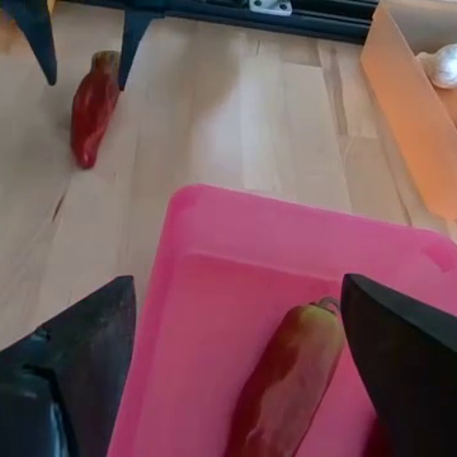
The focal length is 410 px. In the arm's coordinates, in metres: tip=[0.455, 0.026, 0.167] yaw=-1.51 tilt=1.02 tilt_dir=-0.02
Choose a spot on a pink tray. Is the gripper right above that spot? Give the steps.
Pink tray: pixel (255, 253)
Spot straight below the gripper: (177, 430)
Gap right in the picture ≈ 0.050 m
Gap up in the picture ≈ 0.114 m
Picture right, in the arm's axes = (cos(yaw), sin(yaw)) = (cos(-1.51), sin(-1.51)) = (0.061, -0.998)
Picture up, in the arm's axes = (-sin(yaw), cos(yaw)) = (0.998, 0.061)
Move = gap right · picture right + gap up · picture up = 0.050 · (0.061, -0.998) + 0.114 · (0.998, 0.061) = (0.117, -0.043) m
New position = tip + move = (0.455, 0.026) + (0.117, -0.043) = (0.572, -0.017) m
Distance to move = √(0.117² + (-0.043)²) = 0.125 m
Lined up (within 0.02 m)? 0.125 ≥ 0.02, so no
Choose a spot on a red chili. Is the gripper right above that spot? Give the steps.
Red chili: pixel (98, 90)
Spot straight below the gripper: (177, 430)
Gap right in the picture ≈ -0.077 m
Gap up in the picture ≈ 0.244 m
Picture right, in the arm's axes = (cos(yaw), sin(yaw)) = (cos(-1.51), sin(-1.51)) = (0.061, -0.998)
Picture up, in the arm's axes = (-sin(yaw), cos(yaw)) = (0.998, 0.061)
Move = gap right · picture right + gap up · picture up = -0.077 · (0.061, -0.998) + 0.244 · (0.998, 0.061) = (0.239, 0.092) m
New position = tip + move = (0.455, 0.026) + (0.239, 0.092) = (0.694, 0.118) m
Distance to move = √(0.239² + 0.092²) = 0.256 m
Lined up (within 0.02 m)? 0.256 ≥ 0.02, so no
